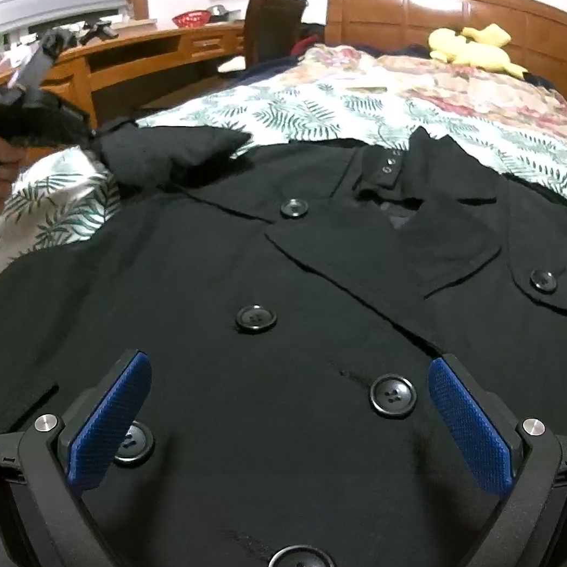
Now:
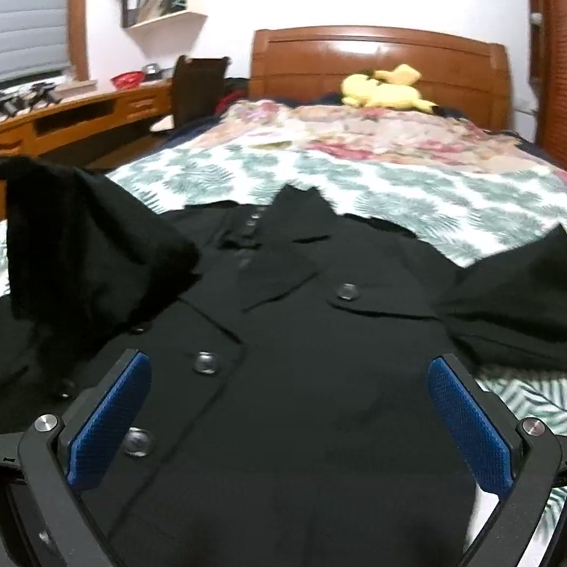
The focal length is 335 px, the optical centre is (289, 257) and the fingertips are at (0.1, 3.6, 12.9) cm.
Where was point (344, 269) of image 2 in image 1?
[526, 247]
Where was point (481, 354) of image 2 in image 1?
out of view
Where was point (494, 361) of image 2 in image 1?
out of view
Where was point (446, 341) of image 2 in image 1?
out of view
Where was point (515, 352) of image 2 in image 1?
out of view
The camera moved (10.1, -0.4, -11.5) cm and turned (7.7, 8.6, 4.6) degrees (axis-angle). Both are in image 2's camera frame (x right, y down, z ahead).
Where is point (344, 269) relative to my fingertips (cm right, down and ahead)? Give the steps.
Same point in image 1: (526, 247)
Lens distortion: too large to triangulate
Depth ≈ 36.4 cm
Right of the camera = (x - centre x) · depth / focal length = (344 - 289) · 36.4 / 335 = 6.0 cm
Down from the camera = (y - centre y) · depth / focal length = (269 - 257) · 36.4 / 335 = 1.3 cm
From the fingertips = (right, down, depth) - fingertips = (6.0, 1.3, 36.4) - (0.1, 3.6, 12.9) = (5.9, -2.3, 23.5) cm
Between the fingers? no
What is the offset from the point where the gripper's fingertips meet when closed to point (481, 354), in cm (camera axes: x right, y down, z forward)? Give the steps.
Same point in image 1: out of view, so can't triangulate
Depth ≈ 23.4 cm
Right of the camera ≈ 15.7 cm
Down from the camera ≈ 8.0 cm
From the fingertips = (right, down, depth) - fingertips = (15.7, 8.0, 23.4) - (0.1, 3.6, 12.9) = (15.6, 4.4, 10.5) cm
Between the fingers? no
